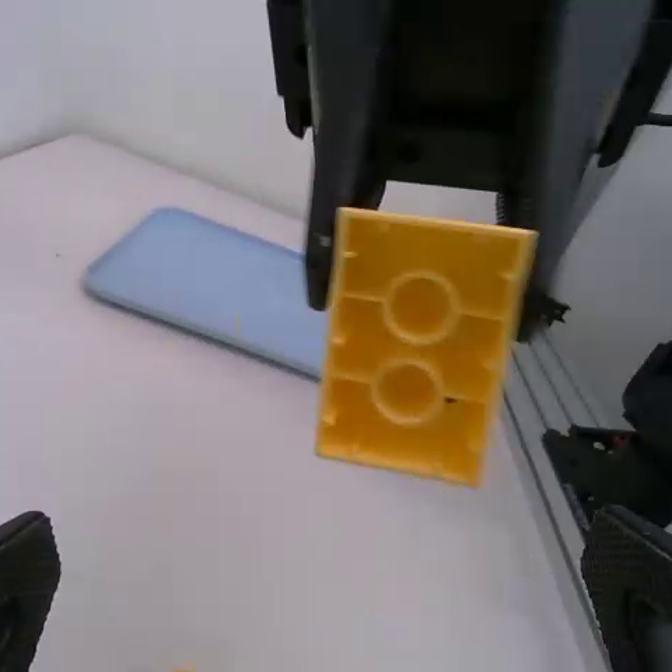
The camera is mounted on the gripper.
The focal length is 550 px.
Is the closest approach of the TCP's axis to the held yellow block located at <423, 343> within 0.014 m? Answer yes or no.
no
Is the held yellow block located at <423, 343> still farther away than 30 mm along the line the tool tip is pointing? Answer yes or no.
no
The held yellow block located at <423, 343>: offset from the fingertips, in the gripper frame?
right: 0.018 m, up: 0.030 m, forward: 0.016 m
